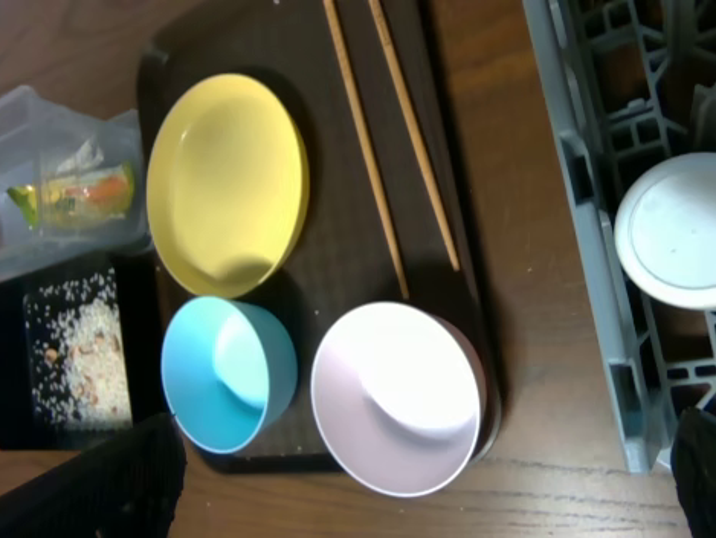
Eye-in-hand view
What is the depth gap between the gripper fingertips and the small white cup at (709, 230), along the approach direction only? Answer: 10.3 cm or so.
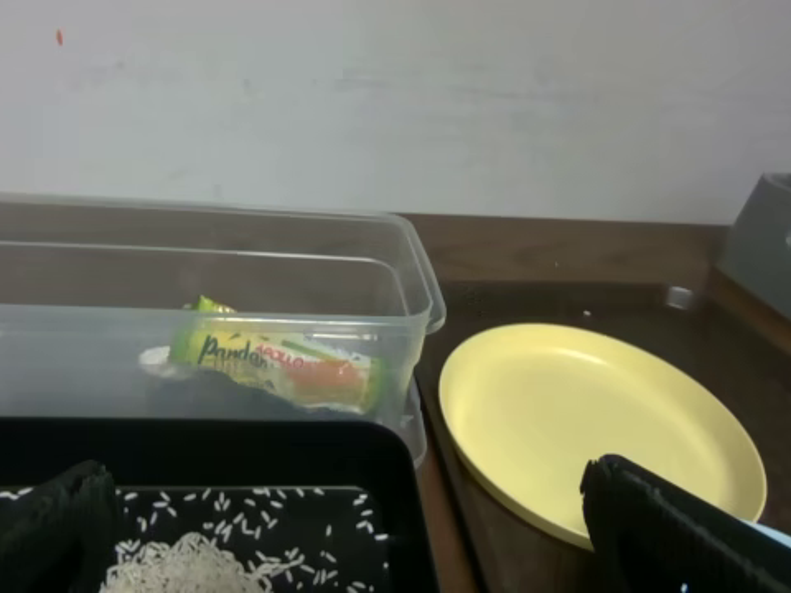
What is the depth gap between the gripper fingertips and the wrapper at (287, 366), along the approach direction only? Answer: 15.2 cm or so.
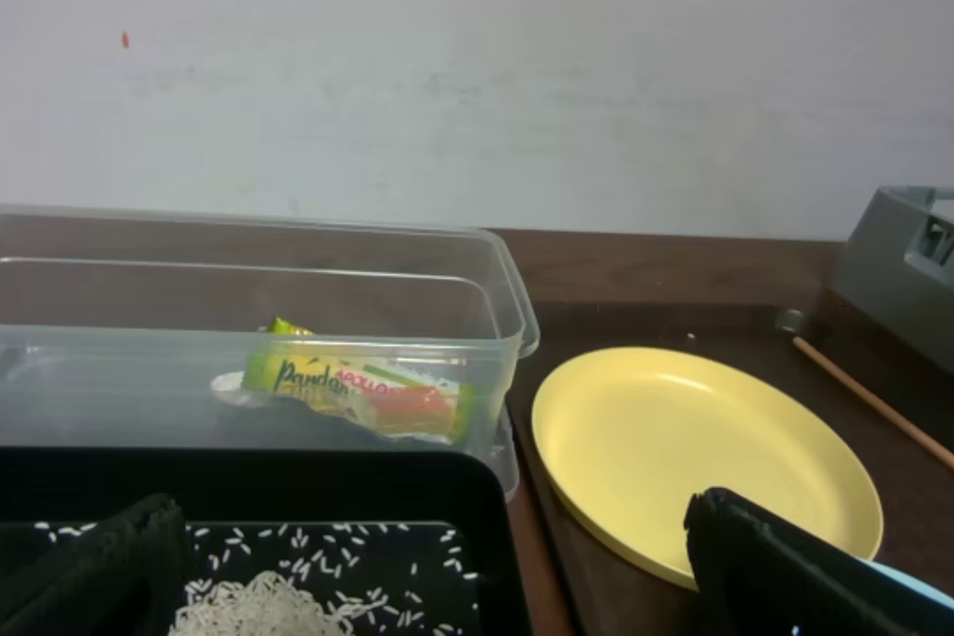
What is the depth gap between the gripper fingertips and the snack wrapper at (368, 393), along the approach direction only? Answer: 15.2 cm or so.
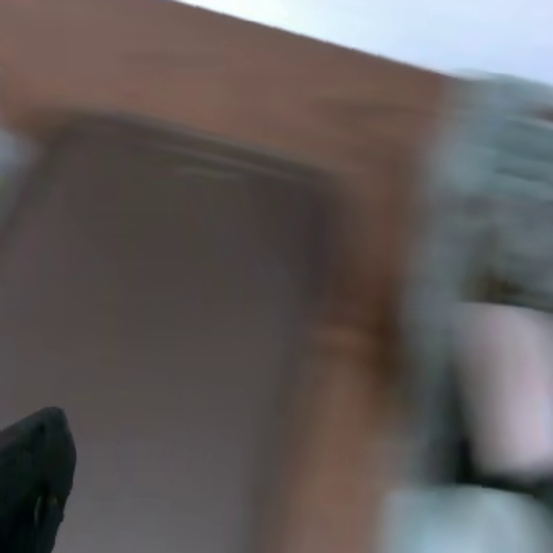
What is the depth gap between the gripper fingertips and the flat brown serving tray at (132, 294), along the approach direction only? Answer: 30.7 cm or so.
